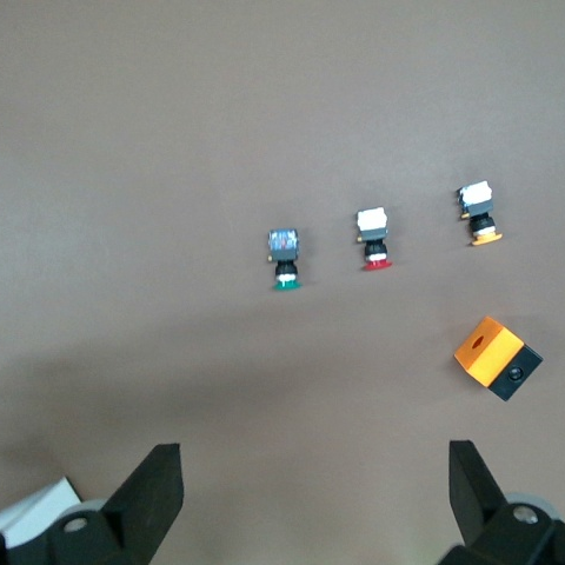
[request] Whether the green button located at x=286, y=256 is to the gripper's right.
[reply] no
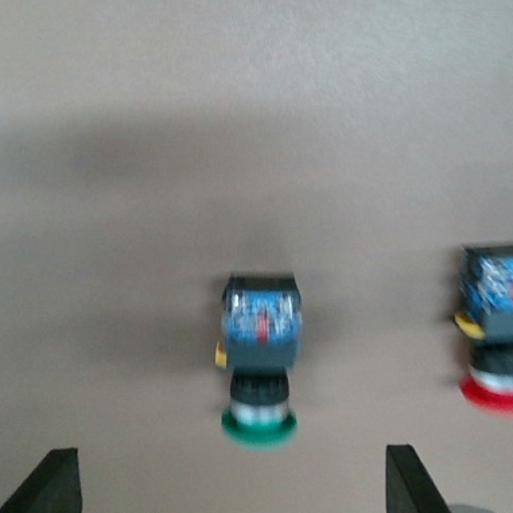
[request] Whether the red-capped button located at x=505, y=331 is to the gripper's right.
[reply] yes
